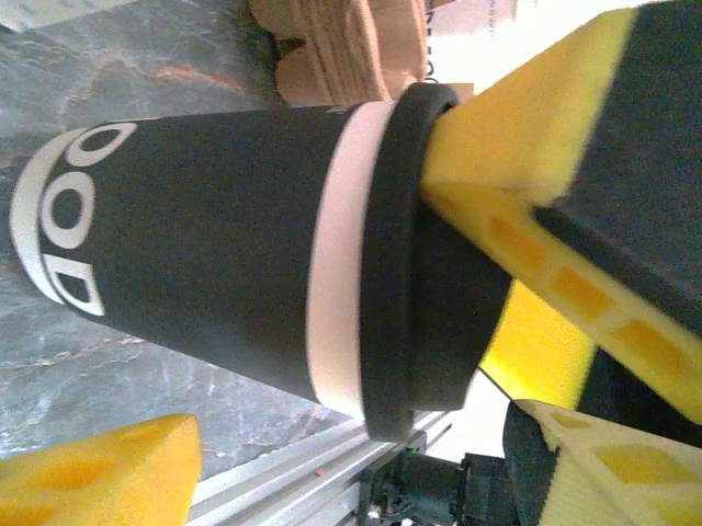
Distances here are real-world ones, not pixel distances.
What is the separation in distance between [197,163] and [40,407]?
10.2cm

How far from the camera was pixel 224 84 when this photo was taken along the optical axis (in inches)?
8.02

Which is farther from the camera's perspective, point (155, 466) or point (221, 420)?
point (221, 420)

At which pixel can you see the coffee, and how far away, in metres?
(210,252), 0.085 metres

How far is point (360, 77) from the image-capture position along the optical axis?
0.642 ft

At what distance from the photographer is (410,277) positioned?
7.4 centimetres

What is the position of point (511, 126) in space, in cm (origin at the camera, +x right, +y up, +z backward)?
(2.4, 2.0, -6.3)

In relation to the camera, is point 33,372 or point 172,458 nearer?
point 172,458

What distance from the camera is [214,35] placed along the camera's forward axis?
19.6cm

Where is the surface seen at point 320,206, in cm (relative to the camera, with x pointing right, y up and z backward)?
(-0.4, 1.0, -7.7)

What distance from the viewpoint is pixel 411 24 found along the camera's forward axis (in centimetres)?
25.5

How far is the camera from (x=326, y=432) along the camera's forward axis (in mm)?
318

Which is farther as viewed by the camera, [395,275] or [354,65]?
[354,65]

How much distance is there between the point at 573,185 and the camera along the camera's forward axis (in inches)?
2.04

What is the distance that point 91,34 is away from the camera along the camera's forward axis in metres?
0.145

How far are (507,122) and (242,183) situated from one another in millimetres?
50

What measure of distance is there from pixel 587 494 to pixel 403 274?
0.137 feet

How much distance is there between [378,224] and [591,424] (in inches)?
2.08
